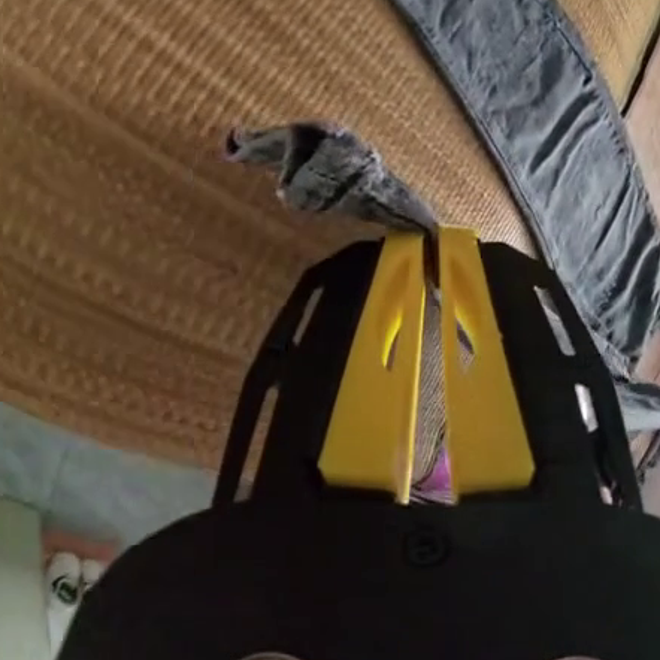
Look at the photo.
the point at (x=469, y=173) distance to camera	41.0 cm
the gray jeans seen at (x=530, y=91) range from camera	38.8 cm
farther one between the point at (x=381, y=38) and the point at (x=526, y=170)	the point at (x=526, y=170)
estimated 3D distance, the gray jeans seen at (x=530, y=91) to the point at (x=469, y=173)	13.1 cm
distance from camera to the point at (x=604, y=318)	66.3 cm
the point at (x=75, y=394) rearward offset from the point at (x=235, y=14)	8.8 cm
camera range to the point at (x=584, y=184)	49.5 cm
